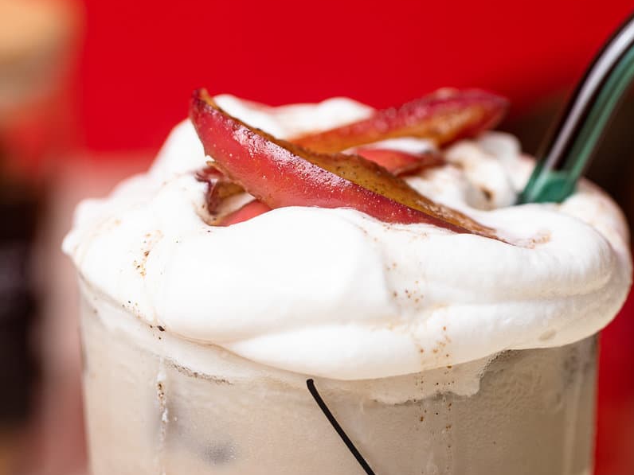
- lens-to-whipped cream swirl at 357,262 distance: 39.8 centimetres
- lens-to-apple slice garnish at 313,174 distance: 41.6 centimetres
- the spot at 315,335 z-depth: 40.1 centimetres
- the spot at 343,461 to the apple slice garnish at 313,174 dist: 4.8 centimetres
